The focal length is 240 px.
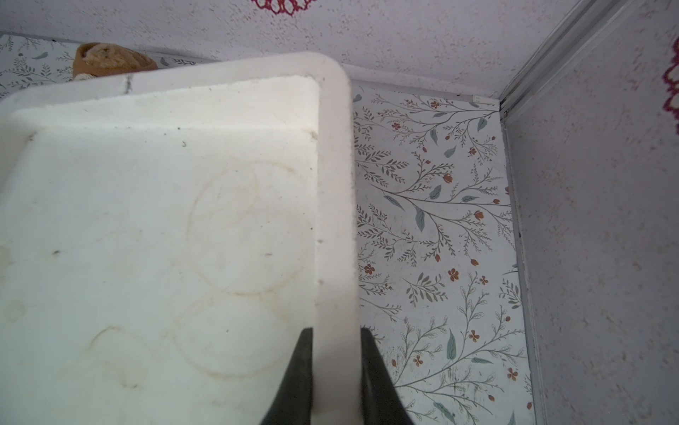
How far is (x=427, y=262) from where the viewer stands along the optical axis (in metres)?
0.365

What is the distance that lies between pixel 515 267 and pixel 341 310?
40.0 cm

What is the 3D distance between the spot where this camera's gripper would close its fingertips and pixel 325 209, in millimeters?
51

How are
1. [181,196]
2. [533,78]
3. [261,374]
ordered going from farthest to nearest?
[533,78]
[181,196]
[261,374]

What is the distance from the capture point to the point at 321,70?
111 millimetres

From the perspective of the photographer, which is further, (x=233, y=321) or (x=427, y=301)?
(x=427, y=301)

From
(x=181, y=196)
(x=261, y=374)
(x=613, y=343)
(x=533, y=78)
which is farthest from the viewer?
(x=533, y=78)

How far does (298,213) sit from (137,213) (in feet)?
0.281

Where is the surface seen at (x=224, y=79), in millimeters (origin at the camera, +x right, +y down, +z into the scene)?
(-58, -62, 123)

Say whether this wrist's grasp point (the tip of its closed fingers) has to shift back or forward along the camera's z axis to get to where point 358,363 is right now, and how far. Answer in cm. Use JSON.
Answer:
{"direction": "back", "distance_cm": 2.0}

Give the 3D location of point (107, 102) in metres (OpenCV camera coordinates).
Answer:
(-0.128, -0.055, 0.133)

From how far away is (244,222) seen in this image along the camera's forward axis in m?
0.124

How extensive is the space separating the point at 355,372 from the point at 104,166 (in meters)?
0.165

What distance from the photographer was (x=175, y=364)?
0.348 feet

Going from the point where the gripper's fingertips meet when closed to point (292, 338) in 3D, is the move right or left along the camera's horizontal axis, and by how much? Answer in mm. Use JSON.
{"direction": "left", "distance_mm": 21}

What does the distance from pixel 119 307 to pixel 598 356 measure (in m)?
0.488

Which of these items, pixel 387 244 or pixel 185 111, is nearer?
pixel 185 111

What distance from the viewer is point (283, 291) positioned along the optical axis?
115mm

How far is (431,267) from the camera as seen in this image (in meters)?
0.363

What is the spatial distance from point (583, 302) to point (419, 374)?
9.46 inches

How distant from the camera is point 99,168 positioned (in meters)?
0.134

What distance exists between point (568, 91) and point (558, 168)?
0.375ft

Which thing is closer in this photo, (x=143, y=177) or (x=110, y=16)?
(x=143, y=177)

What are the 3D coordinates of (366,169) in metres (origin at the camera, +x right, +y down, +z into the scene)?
(0.052, -0.063, 0.410)

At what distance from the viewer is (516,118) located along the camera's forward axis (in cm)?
48.1

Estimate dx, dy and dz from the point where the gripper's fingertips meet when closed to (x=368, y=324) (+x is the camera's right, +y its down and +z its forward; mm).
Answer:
(45, 102, 240)

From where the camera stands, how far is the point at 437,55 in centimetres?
43.8
